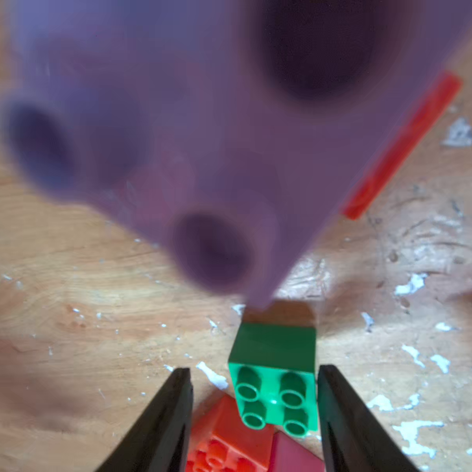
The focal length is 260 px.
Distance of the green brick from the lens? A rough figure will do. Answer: 10 centimetres.
